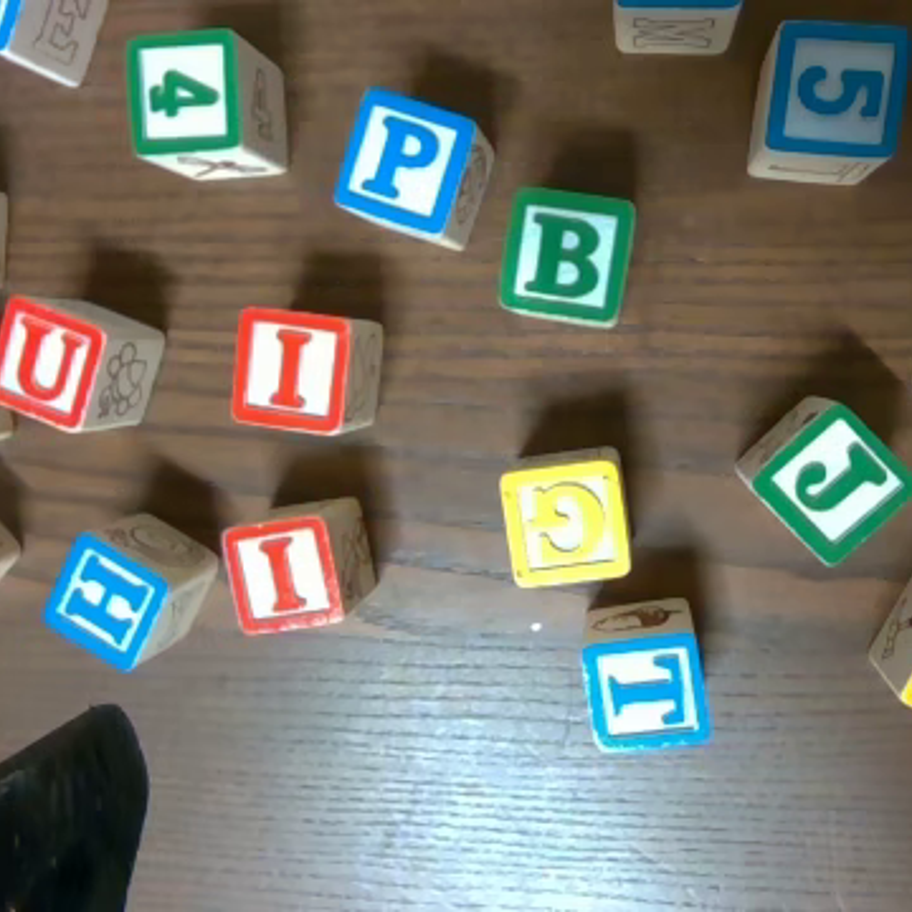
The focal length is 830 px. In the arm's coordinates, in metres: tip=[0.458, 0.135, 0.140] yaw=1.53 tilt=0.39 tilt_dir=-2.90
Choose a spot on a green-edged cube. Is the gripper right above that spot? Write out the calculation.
Green-edged cube: pixel (568, 257)
Where the gripper would land: (587, 564)
Gap right in the picture ≈ -0.005 m
Gap up in the picture ≈ 0.077 m
Picture right, in the arm's axes = (cos(yaw), sin(yaw)) = (cos(1.53), sin(1.53)) = (0.041, 0.999)
Picture up, in the arm's axes = (-sin(yaw), cos(yaw)) = (-0.999, 0.041)
Move = gap right × picture right + gap up × picture up = -0.005 × (0.041, 0.999) + 0.077 × (-0.999, 0.041) = (-0.077, -0.002) m
New position = tip + move = (0.458, 0.135) + (-0.077, -0.002) = (0.381, 0.133) m
Distance to move = √((-0.077)² + (-0.002)²) = 0.077 m
Lined up (within 0.02 m)? 0.077 ≥ 0.02, so no
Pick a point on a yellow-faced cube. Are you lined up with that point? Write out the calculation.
Yellow-faced cube: pixel (561, 490)
Where the gripper would land: (587, 564)
Gap right in the picture ≈ -0.007 m
Gap up in the picture ≈ 0.019 m
Picture right, in the arm's axes = (cos(yaw), sin(yaw)) = (cos(1.53), sin(1.53)) = (0.041, 0.999)
Picture up, in the arm's axes = (-sin(yaw), cos(yaw)) = (-0.999, 0.041)
Move = gap right × picture right + gap up × picture up = -0.007 × (0.041, 0.999) + 0.019 × (-0.999, 0.041) = (-0.019, -0.006) m
New position = tip + move = (0.458, 0.135) + (-0.019, -0.006) = (0.439, 0.129) m
Distance to move = √((-0.019)² + (-0.006)²) = 0.01992 m
Lined up (within 0.02 m)? 0.01992 < 0.02, so yes
